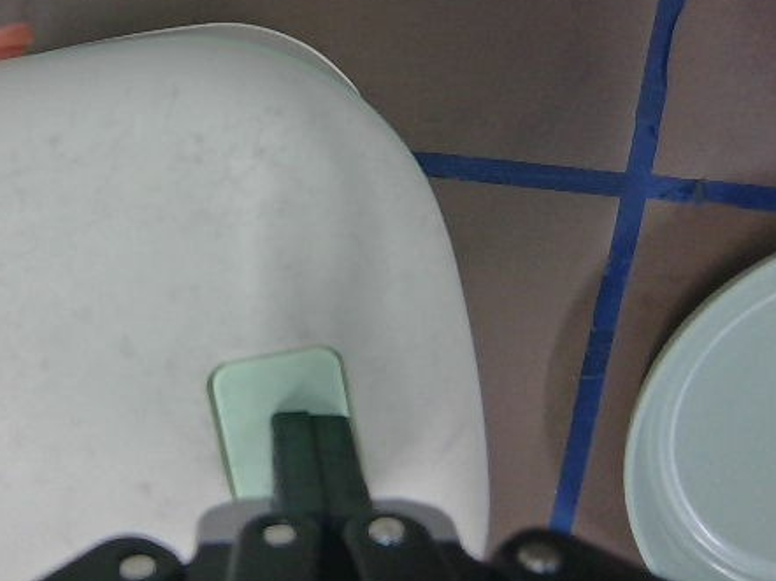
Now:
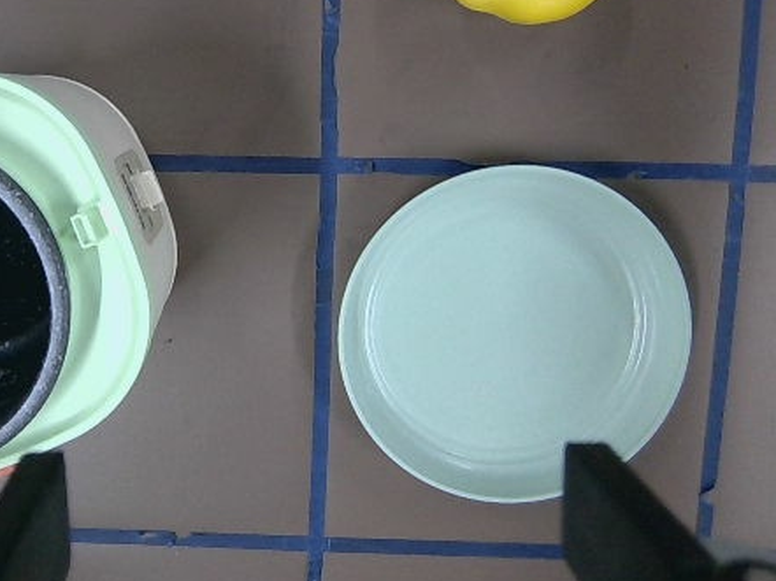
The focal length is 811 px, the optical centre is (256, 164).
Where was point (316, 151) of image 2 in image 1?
[620, 164]
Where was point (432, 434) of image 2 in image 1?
[721, 565]
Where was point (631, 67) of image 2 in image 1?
out of view
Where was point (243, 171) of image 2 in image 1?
[506, 182]
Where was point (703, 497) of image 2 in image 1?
out of view
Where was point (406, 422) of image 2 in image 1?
[690, 547]
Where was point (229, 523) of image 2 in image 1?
out of view
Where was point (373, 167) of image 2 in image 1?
[701, 194]
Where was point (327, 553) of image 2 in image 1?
out of view
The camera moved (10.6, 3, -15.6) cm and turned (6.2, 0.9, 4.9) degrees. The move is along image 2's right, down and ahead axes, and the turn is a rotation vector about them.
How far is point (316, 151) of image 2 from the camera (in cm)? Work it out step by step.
In image 1: (620, 164)
Lens distortion: small
Corrected for the turn = (620, 164) rotated by (-6.2, -0.9, -4.9) degrees = (609, 221)
Shift in x = 609 - 316 = 293 px
Pixels from centre = 609 - 256 = 353 px
Depth = (focal length * move right - pixels from centre * move ahead) / shift = (811 * 10.6 - 353 * (-15.6)) / 293 = (8596.6 - (-5506.8)) / 293 = 14103.4 / 293 = 48.1 cm
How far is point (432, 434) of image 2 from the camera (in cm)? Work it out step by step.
In image 1: (721, 565)
Lens distortion: small
Corrected for the turn = (721, 565) rotated by (-6.2, -0.9, -4.9) degrees = (769, 632)
Shift in x = 769 - 432 = 337 px
Pixels from centre = 769 - 256 = 513 px
Depth = (focal length * move right - pixels from centre * move ahead) / shift = (811 * 10.6 - 513 * (-15.6)) / 337 = (8596.6 - (-8002.8)) / 337 = 16599.4 / 337 = 49.3 cm
